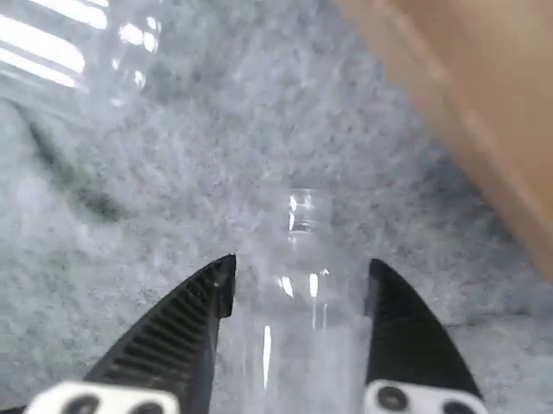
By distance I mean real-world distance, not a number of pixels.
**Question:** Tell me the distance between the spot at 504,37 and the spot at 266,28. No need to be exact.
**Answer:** 7 centimetres

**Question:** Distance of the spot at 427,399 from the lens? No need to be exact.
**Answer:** 7 centimetres

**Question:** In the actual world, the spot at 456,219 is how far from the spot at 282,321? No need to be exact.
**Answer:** 8 centimetres

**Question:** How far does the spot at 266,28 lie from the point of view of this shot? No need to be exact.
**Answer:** 11 centimetres

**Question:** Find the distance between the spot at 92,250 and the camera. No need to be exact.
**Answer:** 14 centimetres

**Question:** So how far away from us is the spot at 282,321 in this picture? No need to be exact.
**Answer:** 15 centimetres

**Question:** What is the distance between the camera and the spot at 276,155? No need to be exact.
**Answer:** 13 centimetres

